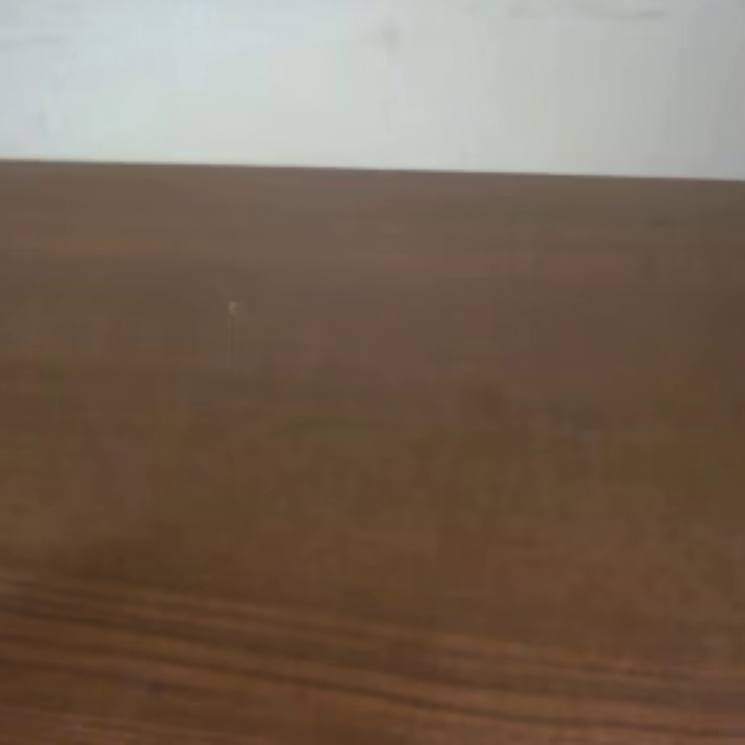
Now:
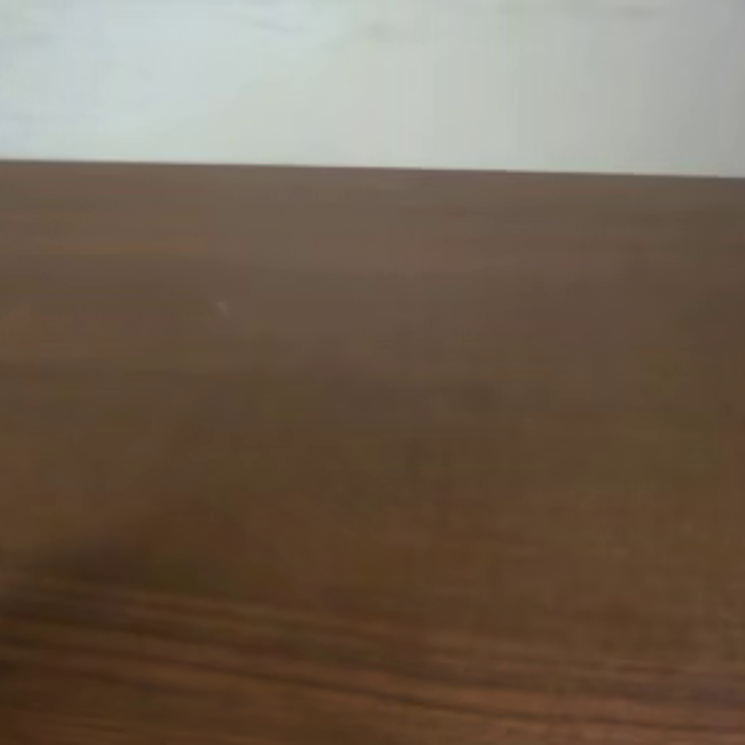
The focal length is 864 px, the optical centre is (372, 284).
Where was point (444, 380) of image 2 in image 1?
[453, 382]
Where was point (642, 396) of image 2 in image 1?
[652, 399]
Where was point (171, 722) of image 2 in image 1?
[180, 722]
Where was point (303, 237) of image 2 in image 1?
[313, 238]
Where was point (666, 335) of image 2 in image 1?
[676, 338]
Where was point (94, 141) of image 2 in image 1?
[104, 142]
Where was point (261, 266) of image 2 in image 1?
[270, 267]
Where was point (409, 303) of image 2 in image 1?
[419, 305]
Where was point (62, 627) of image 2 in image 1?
[72, 626]
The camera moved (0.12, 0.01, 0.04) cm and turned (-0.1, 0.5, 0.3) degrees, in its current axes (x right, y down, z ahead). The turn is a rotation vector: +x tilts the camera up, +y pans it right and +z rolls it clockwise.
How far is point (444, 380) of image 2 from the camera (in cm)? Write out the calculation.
Match in image 1: (453, 382)
Lens distortion: small
Corrected for the turn = (453, 382) rotated by (0.1, -0.5, -0.3) degrees = (446, 380)
Shift in x = 446 - 444 = 2 px, too small to triangulate
Depth by eye ~ 40.8 cm
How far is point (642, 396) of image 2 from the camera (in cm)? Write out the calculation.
Match in image 1: (652, 399)
Lens distortion: small
Corrected for the turn = (652, 399) rotated by (0.1, -0.5, -0.3) degrees = (644, 396)
Shift in x = 644 - 642 = 2 px, too small to triangulate
Depth by eye ~ 39.4 cm
